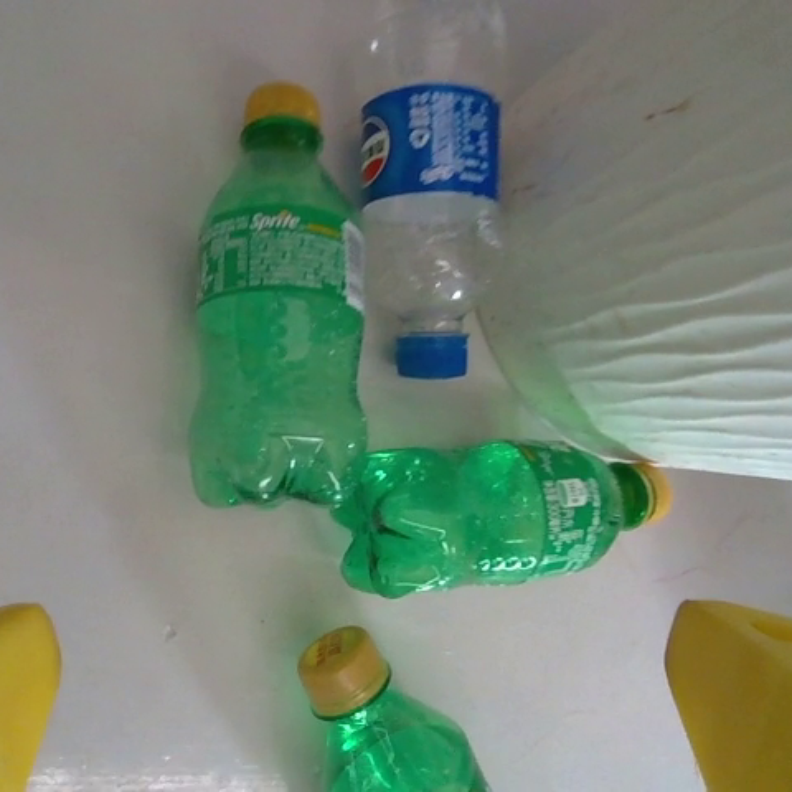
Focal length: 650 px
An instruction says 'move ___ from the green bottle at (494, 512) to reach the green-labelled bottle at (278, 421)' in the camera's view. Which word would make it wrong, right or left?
Right
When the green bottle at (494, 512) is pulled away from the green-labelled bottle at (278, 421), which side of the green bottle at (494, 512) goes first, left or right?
Right
